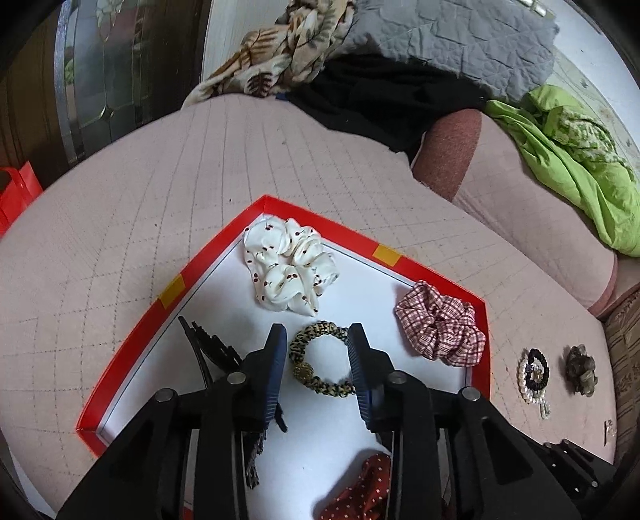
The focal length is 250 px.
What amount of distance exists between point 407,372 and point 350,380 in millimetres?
52

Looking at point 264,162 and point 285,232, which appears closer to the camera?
point 285,232

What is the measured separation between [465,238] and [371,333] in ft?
0.913

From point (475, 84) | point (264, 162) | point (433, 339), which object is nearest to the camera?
point (433, 339)

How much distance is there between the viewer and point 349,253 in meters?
0.244

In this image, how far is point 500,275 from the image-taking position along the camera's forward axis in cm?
32.0

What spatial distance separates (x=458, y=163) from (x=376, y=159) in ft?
0.591

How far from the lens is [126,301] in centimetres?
15.7

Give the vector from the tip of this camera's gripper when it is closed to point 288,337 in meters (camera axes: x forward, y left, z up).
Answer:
(0.044, 0.022, -0.017)

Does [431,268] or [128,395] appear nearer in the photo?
[128,395]

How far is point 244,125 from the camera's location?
1.293 feet

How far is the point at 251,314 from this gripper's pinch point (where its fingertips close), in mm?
70

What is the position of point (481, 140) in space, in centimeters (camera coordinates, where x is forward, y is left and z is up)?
(38.0, -34.1, 26.5)

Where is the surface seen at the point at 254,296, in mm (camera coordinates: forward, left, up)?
(189, 50, -23)

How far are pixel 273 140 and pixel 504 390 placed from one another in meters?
0.491

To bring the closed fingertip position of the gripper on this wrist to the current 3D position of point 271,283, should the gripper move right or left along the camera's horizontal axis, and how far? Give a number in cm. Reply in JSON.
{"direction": "left", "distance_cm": 3.2}

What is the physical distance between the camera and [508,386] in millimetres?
195

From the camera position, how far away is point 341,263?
237 mm

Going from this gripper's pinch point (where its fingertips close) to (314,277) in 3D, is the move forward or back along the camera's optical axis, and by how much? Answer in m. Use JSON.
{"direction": "forward", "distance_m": 0.035}

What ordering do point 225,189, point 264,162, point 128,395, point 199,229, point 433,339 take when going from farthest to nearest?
point 264,162
point 225,189
point 199,229
point 433,339
point 128,395

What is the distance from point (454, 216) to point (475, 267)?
0.129m

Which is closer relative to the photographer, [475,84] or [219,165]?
[219,165]

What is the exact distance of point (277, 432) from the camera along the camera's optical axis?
0.130m

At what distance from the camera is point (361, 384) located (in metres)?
0.083

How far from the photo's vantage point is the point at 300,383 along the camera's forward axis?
0.507ft

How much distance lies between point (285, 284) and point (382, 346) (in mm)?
95

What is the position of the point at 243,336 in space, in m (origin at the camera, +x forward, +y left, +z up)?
(0.166, 0.054, -0.050)
